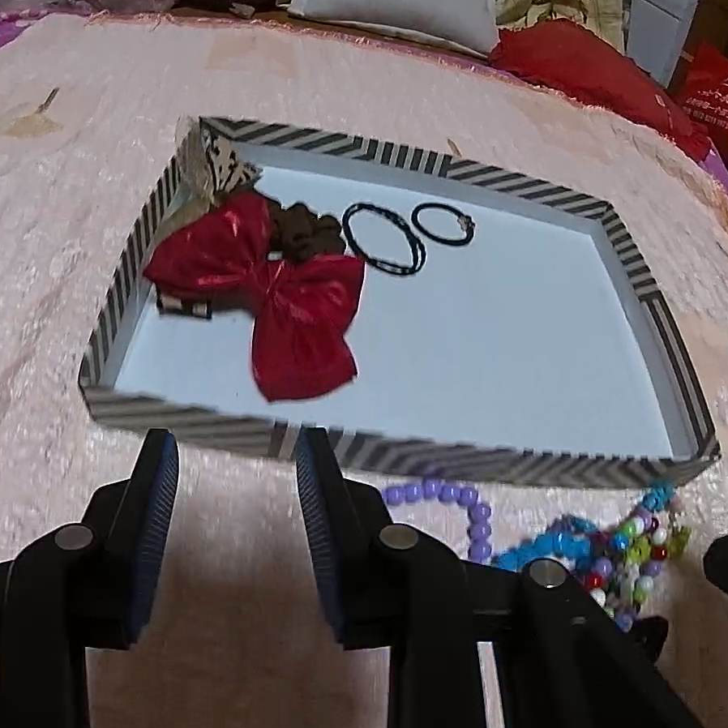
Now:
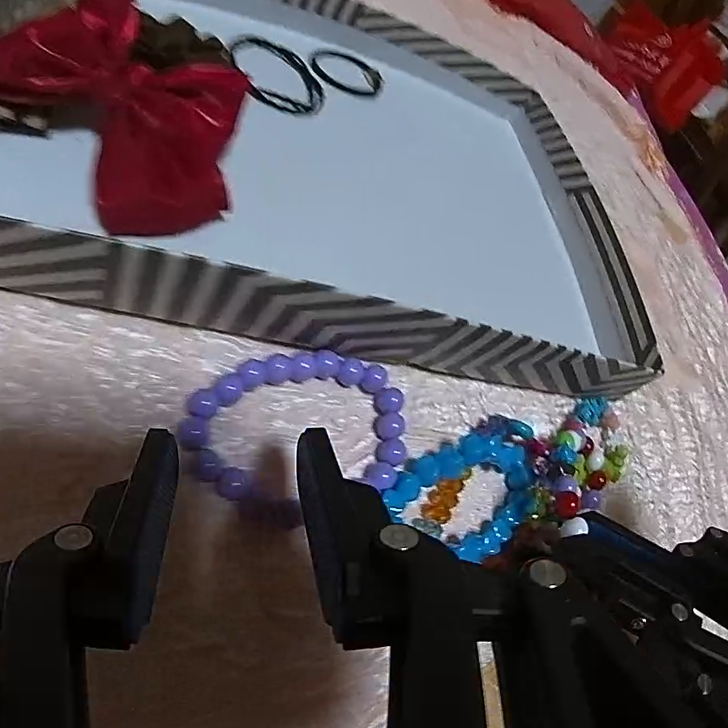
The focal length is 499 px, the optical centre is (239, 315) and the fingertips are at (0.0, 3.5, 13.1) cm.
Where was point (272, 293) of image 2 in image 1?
[389, 446]
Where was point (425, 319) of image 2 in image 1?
[500, 453]
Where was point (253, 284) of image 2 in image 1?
[375, 443]
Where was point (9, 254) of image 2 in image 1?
[199, 426]
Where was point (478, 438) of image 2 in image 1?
[550, 535]
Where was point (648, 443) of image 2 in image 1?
[718, 518]
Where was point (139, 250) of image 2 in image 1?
[295, 426]
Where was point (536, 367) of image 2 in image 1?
[599, 473]
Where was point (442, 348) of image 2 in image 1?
[519, 469]
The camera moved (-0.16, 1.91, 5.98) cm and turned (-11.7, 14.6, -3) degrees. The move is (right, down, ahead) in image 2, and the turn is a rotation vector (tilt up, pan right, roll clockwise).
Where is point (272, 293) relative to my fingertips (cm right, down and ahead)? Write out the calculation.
Same point in image 1: (389, 446)
Lens distortion: too large to triangulate
Depth by eye: about 13.4 cm
Right of the camera = (x - centre x) * depth / focal length = (272 - 239) * 13.4 / 499 = 0.9 cm
Down from the camera = (y - centre y) * depth / focal length = (293 - 315) * 13.4 / 499 = -0.6 cm
Offset = (right, down, depth) - fingertips = (0.9, -0.6, 13.4) - (0.0, 3.5, 13.1) = (0.9, -4.1, 0.3) cm
If I closed now, would that point be between the fingertips? no
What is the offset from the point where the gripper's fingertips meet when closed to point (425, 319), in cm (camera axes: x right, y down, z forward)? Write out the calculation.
Same point in image 1: (500, 453)
Lens distortion: too large to triangulate
Depth by eye: about 14.0 cm
Right of the camera: about 5.5 cm
Down from the camera: about 0.1 cm
Offset = (right, down, depth) - fingertips = (5.5, 0.1, 14.0) - (0.0, 3.5, 13.1) = (5.5, -3.4, 0.9) cm
If I closed now, would that point be between the fingertips? no
